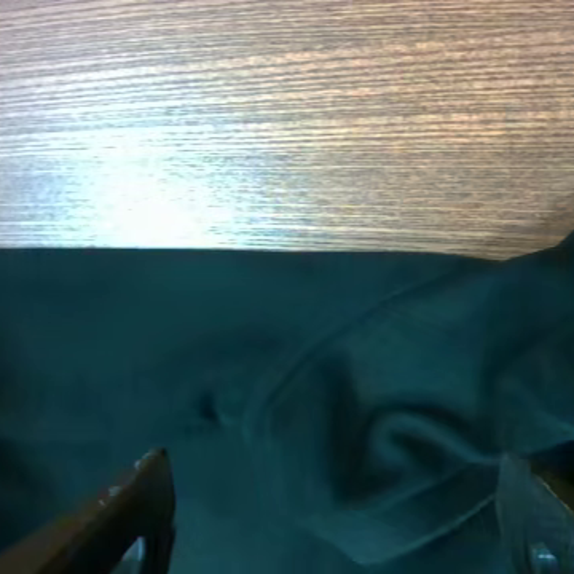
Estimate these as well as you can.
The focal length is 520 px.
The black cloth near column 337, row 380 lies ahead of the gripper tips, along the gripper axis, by 3.8 inches.
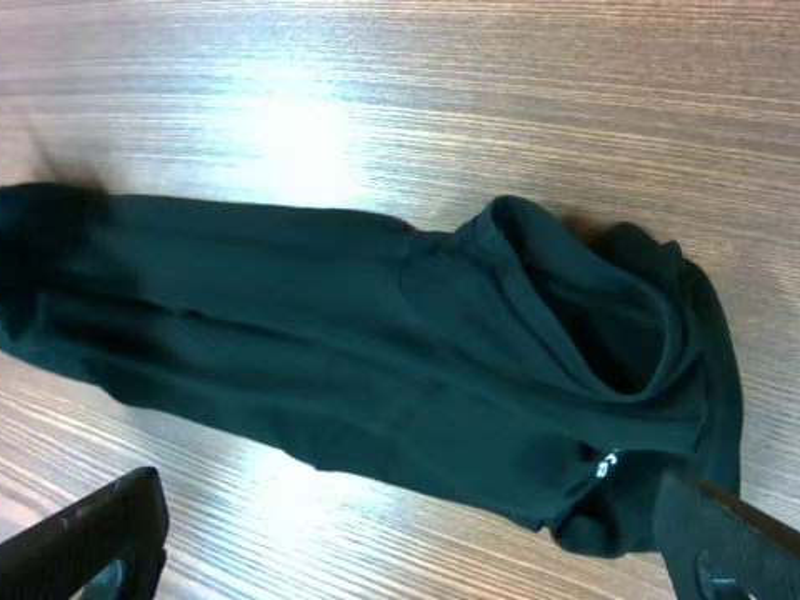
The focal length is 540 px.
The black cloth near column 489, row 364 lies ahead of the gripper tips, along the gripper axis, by 7.6 inches.
